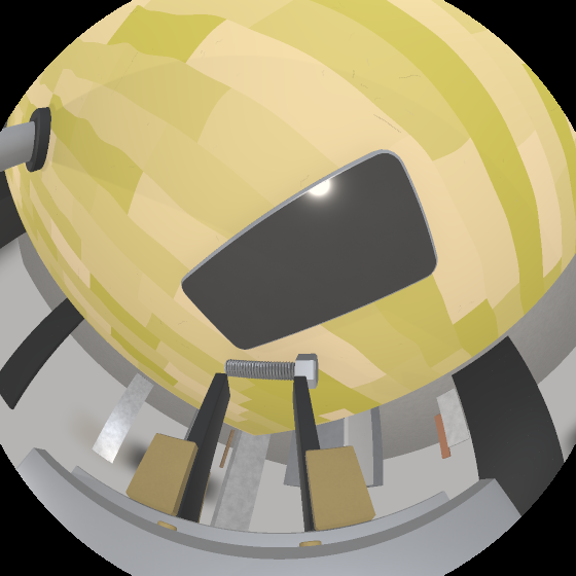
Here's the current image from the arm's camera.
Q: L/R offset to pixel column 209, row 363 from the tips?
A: Left: 6.4 centimeters
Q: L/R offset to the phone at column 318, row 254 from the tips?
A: Right: 3.2 centimeters
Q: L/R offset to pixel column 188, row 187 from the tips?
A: Left: 4.2 centimeters
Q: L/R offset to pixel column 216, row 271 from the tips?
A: Left: 2.7 centimeters
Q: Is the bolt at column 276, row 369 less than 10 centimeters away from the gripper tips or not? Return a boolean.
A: True
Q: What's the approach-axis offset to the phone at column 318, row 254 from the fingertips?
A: Approximately 1.0 centimeters
